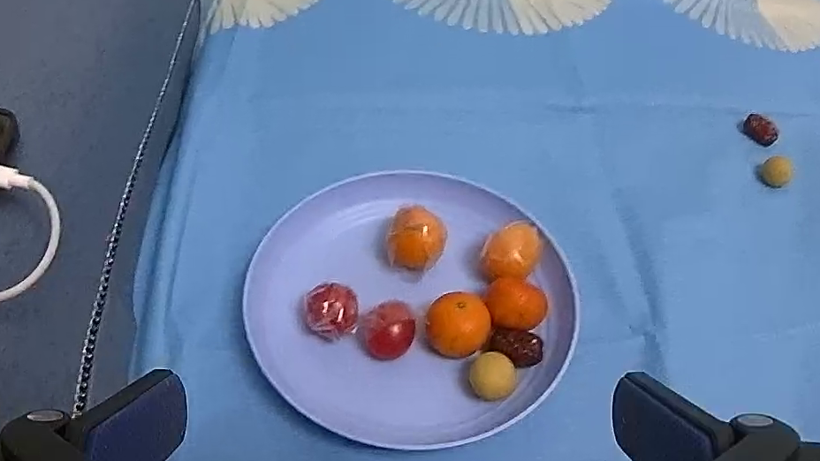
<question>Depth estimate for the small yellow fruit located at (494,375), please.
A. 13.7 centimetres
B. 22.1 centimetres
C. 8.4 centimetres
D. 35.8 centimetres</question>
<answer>D. 35.8 centimetres</answer>
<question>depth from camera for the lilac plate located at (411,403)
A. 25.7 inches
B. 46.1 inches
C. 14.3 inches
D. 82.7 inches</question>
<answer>C. 14.3 inches</answer>
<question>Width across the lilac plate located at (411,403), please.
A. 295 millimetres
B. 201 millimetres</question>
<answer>B. 201 millimetres</answer>
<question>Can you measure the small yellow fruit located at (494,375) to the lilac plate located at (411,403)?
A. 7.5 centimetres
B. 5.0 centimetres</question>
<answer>B. 5.0 centimetres</answer>
